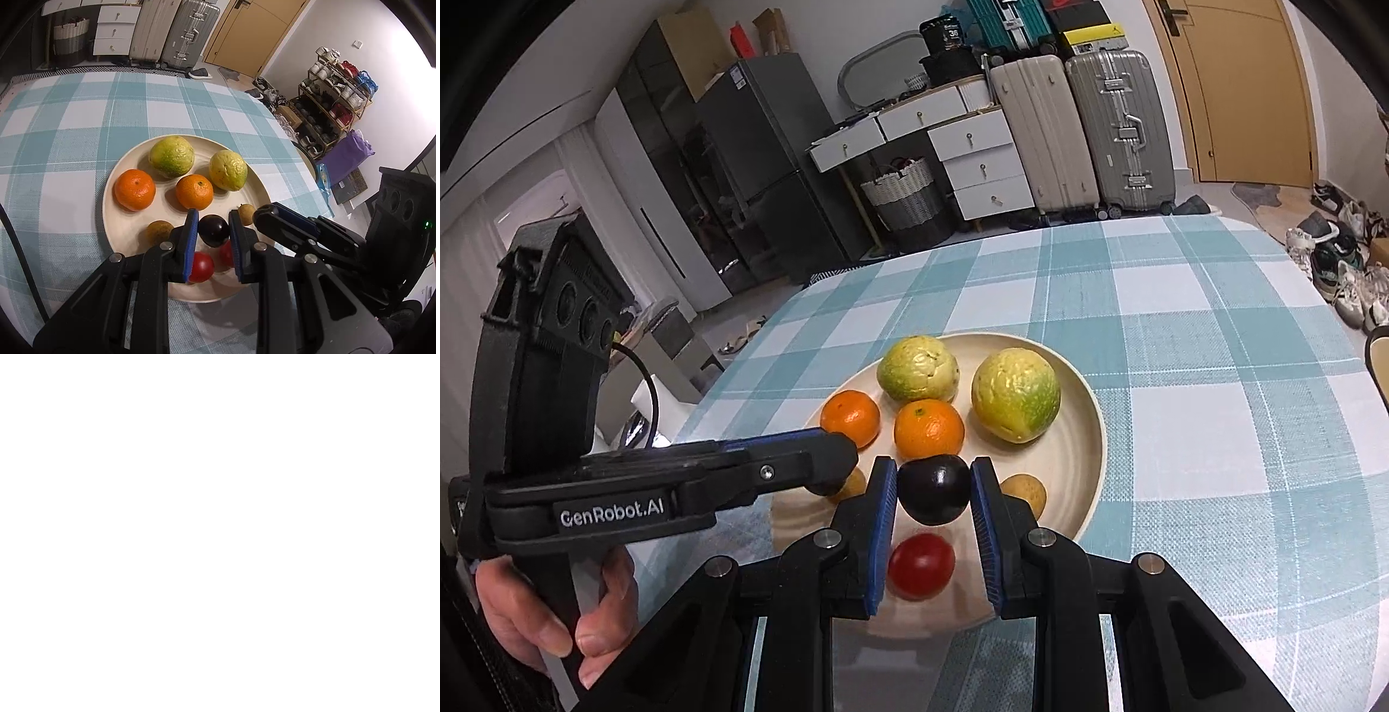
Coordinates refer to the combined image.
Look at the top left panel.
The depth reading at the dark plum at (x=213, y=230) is 10.9 cm.
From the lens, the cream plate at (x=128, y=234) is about 14.2 cm away.
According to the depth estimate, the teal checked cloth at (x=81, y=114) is 19.4 cm from the camera.
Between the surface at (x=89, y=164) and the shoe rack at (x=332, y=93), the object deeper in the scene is the shoe rack at (x=332, y=93).
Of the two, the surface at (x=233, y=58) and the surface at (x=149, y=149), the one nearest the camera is the surface at (x=149, y=149).
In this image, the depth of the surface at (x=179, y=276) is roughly 6.4 cm.
